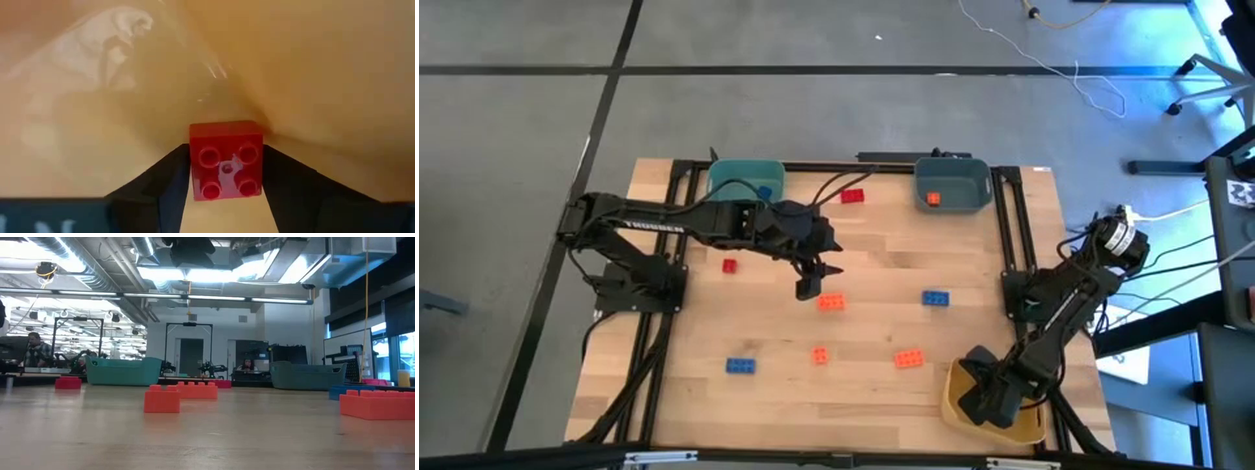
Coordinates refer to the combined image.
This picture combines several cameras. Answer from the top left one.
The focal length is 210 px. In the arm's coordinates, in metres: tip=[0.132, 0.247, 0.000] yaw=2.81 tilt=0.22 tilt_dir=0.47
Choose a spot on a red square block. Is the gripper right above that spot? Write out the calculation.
Red square block: pixel (226, 160)
Spot straight below the gripper: (226, 151)
Offset right in the picture ≈ 0.002 m
Offset up in the picture ≈ 0.008 m, ignoring height (the point only appears below the landing spot because of the viewpoint)
Picture right, in the arm's axes = (cos(yaw), sin(yaw)) = (cos(2.81), sin(2.81)) = (-0.946, 0.326)
Picture up, in the arm's axes = (-sin(yaw), cos(yaw)) = (-0.326, -0.946)
Move = offset right * picture right + offset up * picture up = 0.002 * (-0.946, 0.326) + 0.008 * (-0.326, -0.946) = (-0.005, -0.007) m
New position = tip + move = (0.132, 0.247) + (-0.005, -0.007) = (0.127, 0.240) m
Length of the move = sqrt((-0.005)^2 + (-0.007)^2) = 0.009 m
Lined up (within 0.02 m)? 0.009 < 0.02, so yes
